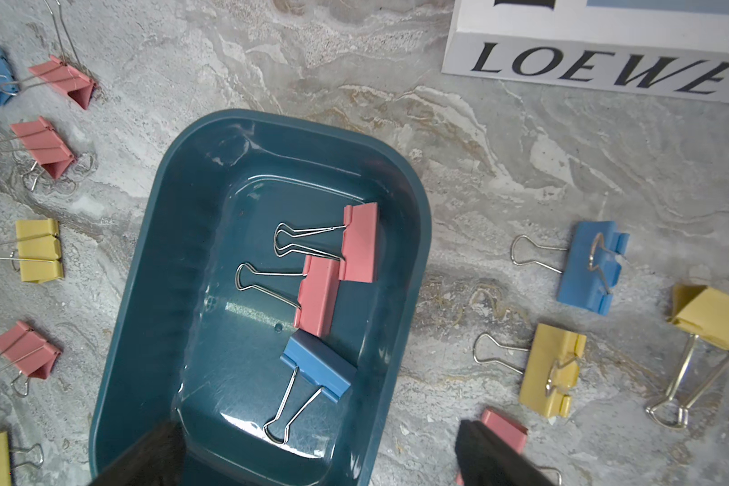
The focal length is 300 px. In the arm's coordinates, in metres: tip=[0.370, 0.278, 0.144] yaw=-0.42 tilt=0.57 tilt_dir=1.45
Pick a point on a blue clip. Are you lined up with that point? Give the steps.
Blue clip: at (316, 368)
Spot straight below the gripper: (356, 355)
Offset right in the image ≈ -0.026 m
Offset up in the image ≈ -0.007 m
Image right, in the arm's axes = (cos(yaw), sin(yaw)) = (cos(-0.42), sin(-0.42)) = (0.913, -0.408)
Image up, in the arm's axes = (-sin(yaw), cos(yaw)) = (0.408, 0.913)
Move = offset right · image right + offset up · image up = -0.026 · (0.913, -0.408) + (-0.007) · (0.408, 0.913) = (-0.027, 0.004) m
Target = tip + move = (0.370, 0.278) + (-0.027, 0.004) = (0.343, 0.282) m
Distance to move = √((-0.027)² + 0.004²) = 0.027 m
Lined up (within 0.02 m)? 0.027 ≥ 0.02, so no
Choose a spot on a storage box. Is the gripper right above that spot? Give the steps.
Storage box: at (128, 326)
Spot straight below the gripper: (356, 355)
Offset right in the image ≈ -0.136 m
Offset up in the image ≈ 0.020 m
Image right, in the arm's axes = (cos(yaw), sin(yaw)) = (cos(-0.42), sin(-0.42)) = (0.913, -0.408)
Image up, in the arm's axes = (-sin(yaw), cos(yaw)) = (0.408, 0.913)
Move = offset right · image right + offset up · image up = -0.136 · (0.913, -0.408) + 0.020 · (0.408, 0.913) = (-0.116, 0.074) m
Target = tip + move = (0.370, 0.278) + (-0.116, 0.074) = (0.254, 0.352) m
Distance to move = √((-0.116)² + 0.074²) = 0.138 m
Lined up (within 0.02 m)? 0.138 ≥ 0.02, so no
